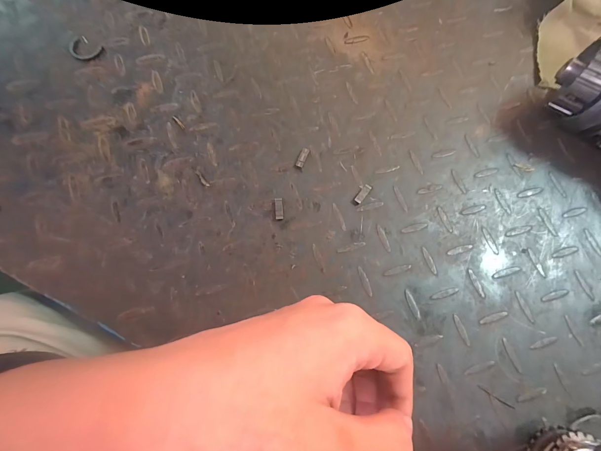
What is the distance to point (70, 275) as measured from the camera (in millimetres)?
209

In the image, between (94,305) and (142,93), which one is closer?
(94,305)

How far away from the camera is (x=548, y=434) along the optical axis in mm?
195

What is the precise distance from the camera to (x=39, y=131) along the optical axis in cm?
24.2

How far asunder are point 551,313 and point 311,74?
0.284m

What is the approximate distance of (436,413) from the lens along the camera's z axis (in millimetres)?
198

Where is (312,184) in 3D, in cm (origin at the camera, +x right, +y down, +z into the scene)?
(1.0, -3.4, 24.1)

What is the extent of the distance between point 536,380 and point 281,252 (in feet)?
0.679

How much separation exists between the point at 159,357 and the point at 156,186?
0.162m

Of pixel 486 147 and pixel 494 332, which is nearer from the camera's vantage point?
pixel 494 332

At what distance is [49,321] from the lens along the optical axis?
218mm

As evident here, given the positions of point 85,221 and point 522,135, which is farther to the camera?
point 522,135

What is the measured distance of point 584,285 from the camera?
0.229 meters

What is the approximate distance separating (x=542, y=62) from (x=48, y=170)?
0.463 m

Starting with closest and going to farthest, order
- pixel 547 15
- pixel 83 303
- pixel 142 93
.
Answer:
pixel 83 303, pixel 142 93, pixel 547 15

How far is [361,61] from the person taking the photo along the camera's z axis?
277 millimetres

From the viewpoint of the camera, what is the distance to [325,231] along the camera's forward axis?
229mm

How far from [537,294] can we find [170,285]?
0.927 ft

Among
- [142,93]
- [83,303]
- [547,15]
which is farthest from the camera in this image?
[547,15]

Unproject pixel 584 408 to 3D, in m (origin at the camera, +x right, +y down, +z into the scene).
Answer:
(0.202, 0.130, 0.203)

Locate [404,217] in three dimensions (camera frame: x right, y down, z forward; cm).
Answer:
(8.6, -0.6, 23.7)

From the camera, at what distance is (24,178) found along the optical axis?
9.08 inches

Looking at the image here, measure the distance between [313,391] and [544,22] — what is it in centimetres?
40.5
